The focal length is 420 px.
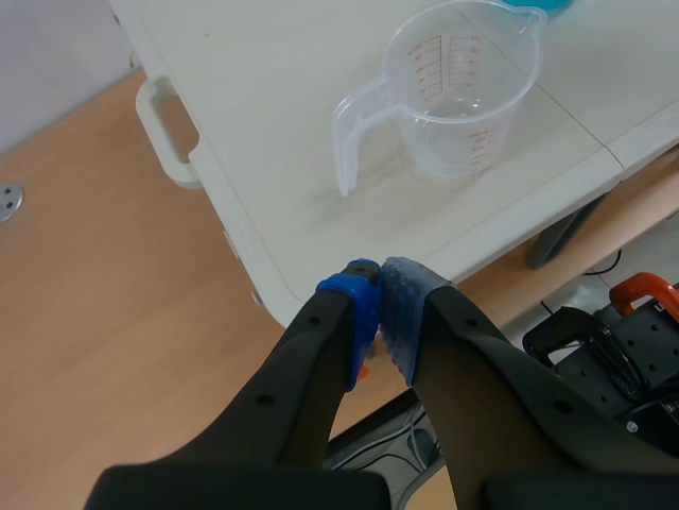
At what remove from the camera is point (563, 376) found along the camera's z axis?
44.6cm

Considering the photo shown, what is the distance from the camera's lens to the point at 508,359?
0.253 ft

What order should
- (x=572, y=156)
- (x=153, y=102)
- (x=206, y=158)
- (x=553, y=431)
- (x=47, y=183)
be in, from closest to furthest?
(x=553, y=431) → (x=572, y=156) → (x=206, y=158) → (x=153, y=102) → (x=47, y=183)

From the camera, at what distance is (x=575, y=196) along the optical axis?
29.5cm

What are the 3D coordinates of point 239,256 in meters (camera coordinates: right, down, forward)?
(-0.079, -0.005, 0.317)

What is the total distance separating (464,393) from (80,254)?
685 millimetres

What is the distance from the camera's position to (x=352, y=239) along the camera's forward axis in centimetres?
31.0

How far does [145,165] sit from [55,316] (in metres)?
0.262

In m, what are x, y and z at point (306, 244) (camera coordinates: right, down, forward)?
(-0.028, -0.013, 0.313)

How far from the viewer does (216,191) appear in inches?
13.34

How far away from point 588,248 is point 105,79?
0.807m

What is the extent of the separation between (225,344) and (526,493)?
1.740 feet

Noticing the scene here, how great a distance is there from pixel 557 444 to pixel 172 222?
63.2 centimetres

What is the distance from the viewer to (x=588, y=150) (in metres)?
0.301

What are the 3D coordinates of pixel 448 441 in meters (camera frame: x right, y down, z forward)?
(0.024, 0.041, 0.095)

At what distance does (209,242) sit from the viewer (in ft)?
1.952

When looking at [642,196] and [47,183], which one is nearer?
[642,196]

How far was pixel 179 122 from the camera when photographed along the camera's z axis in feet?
1.277

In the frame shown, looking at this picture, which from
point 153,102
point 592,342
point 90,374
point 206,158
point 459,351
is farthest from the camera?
point 90,374

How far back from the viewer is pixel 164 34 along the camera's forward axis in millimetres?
415

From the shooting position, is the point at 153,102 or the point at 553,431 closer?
the point at 553,431

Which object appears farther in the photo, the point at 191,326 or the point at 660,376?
the point at 191,326

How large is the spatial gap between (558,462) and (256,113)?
1.181 feet
